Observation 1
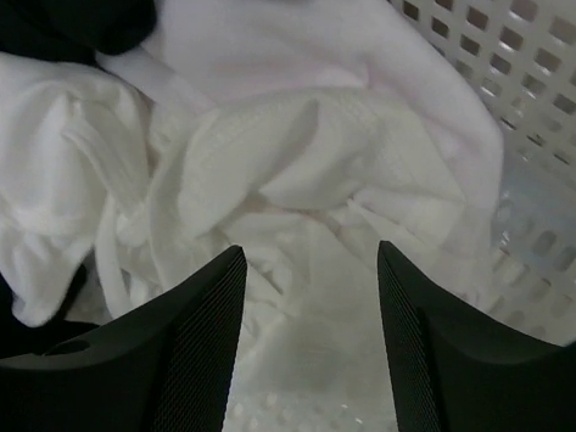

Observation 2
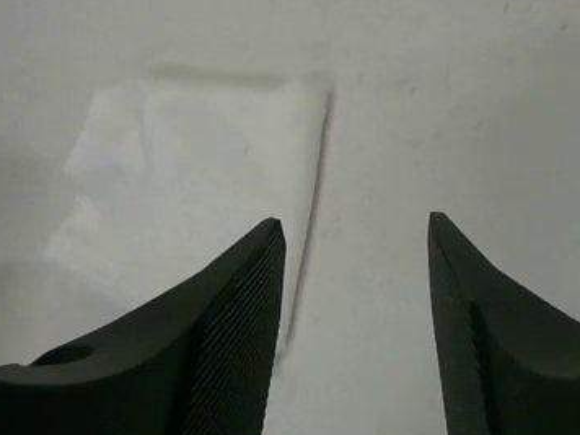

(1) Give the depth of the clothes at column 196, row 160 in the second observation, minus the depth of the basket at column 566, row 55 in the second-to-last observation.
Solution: 0.216 m.
